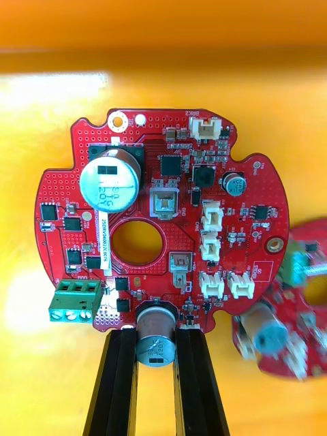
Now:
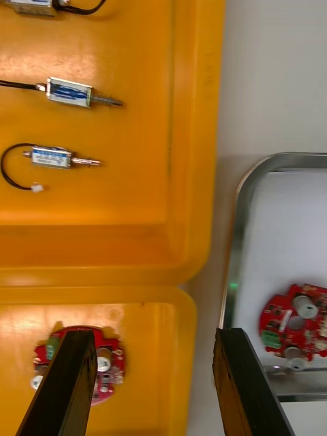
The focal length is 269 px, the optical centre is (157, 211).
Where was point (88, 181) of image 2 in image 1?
out of view
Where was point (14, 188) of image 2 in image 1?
out of view
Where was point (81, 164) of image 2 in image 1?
out of view
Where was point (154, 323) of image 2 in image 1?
out of view
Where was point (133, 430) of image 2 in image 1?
out of view
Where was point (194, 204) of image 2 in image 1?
out of view
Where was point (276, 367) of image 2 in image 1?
out of view
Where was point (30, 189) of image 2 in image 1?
out of view
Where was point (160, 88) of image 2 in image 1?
out of view
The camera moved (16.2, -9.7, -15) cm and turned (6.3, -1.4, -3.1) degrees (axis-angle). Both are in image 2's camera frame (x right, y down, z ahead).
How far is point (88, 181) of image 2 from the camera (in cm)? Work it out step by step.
Match in image 1: out of view, so can't triangulate
Depth by eye ≈ 22.6 cm
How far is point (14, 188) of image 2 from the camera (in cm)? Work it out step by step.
Match in image 1: out of view, so can't triangulate
Depth by eye ≈ 22.4 cm
